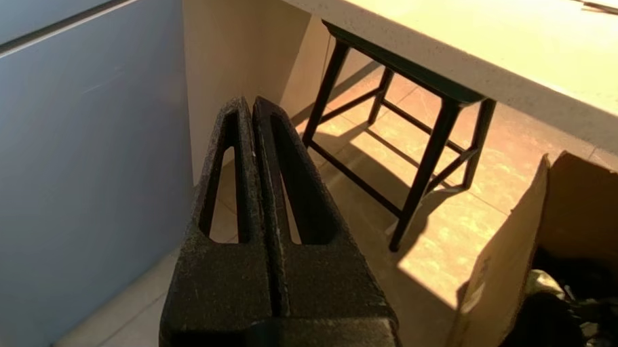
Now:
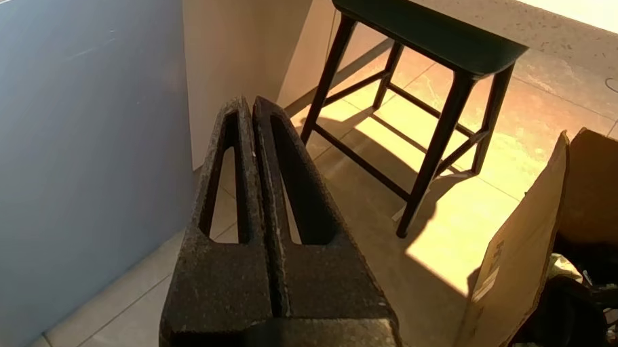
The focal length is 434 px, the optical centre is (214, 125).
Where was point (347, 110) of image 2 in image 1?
[343, 125]
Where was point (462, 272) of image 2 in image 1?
[451, 285]
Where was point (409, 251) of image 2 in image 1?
[401, 264]
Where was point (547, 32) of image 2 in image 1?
[512, 90]
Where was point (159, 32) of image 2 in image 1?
[162, 64]
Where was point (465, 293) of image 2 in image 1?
[453, 305]
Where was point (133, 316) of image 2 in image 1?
[137, 329]
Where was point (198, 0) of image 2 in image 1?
[199, 29]
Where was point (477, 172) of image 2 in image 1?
[467, 187]
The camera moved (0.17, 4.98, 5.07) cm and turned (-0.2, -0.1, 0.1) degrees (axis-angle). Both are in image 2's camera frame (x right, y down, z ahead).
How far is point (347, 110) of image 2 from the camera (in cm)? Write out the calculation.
In image 1: (343, 125)
Lens distortion: small
Corrected for the turn = (343, 125) rotated by (0.2, 0.1, -0.1) degrees = (344, 123)
Disparity in y = 123 - 110 = 13 px
Pixels from centre = 123 - 125 = -2 px
Depth = (focal length * move down - pixels from centre * move ahead) / disparity = (434 * 4.98 - (-2) * 5.07) / 13 = (2161.32 - (-10.14)) / 13 = 2171.46 / 13 = 167.0 cm
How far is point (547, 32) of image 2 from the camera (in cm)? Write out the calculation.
In image 1: (512, 90)
Lens distortion: too large to triangulate
Depth ≈ 41.9 cm
